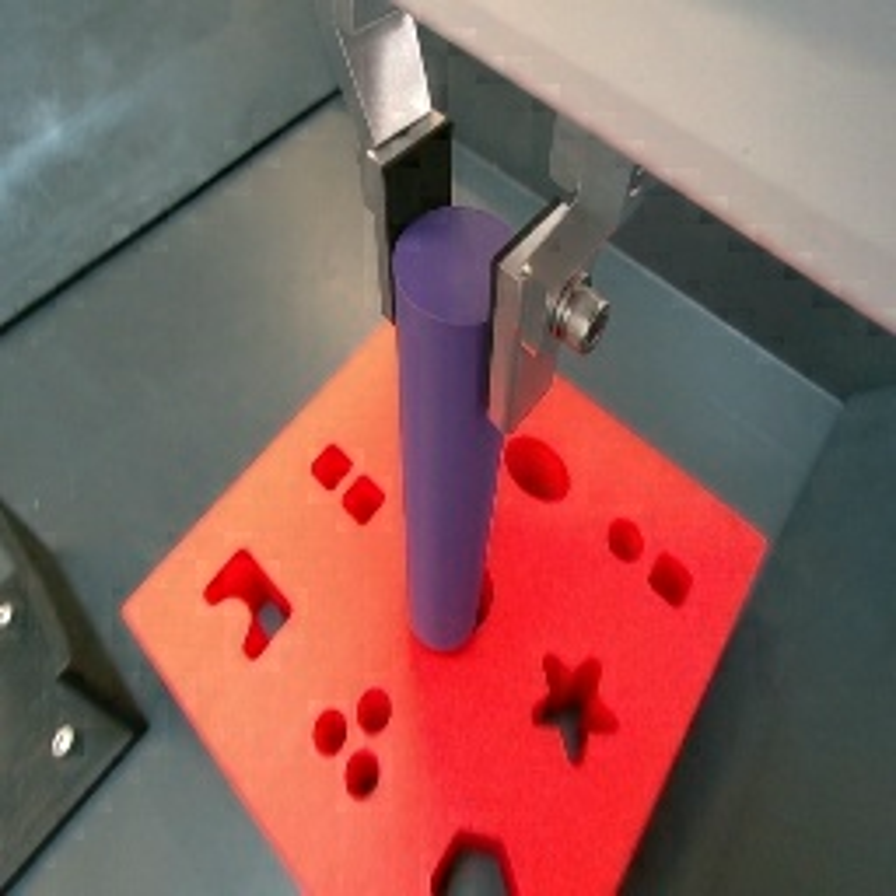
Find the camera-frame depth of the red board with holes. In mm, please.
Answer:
263 mm.
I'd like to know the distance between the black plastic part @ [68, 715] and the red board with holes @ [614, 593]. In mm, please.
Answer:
287 mm.
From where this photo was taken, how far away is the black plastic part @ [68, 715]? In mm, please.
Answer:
287 mm.
